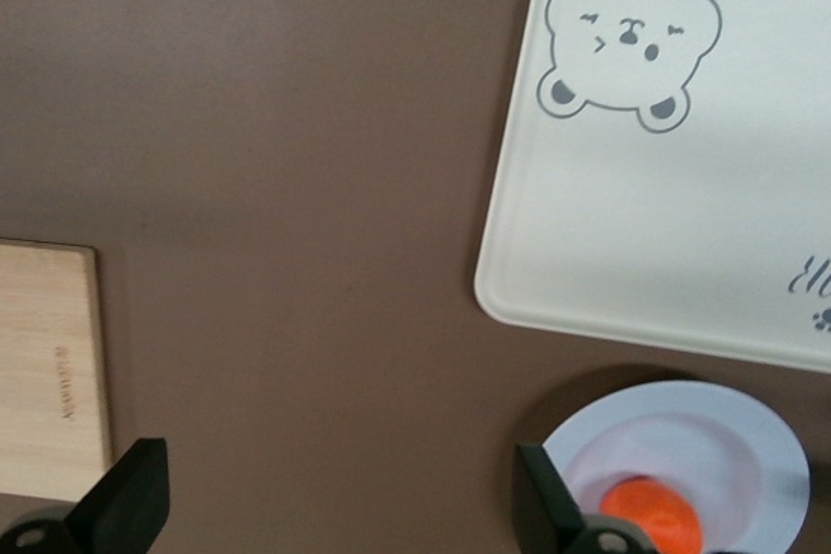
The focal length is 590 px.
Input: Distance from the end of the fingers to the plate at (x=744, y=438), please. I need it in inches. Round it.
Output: ~17in
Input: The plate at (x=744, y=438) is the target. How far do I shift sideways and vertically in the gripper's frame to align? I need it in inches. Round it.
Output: right: 12in and down: 4in
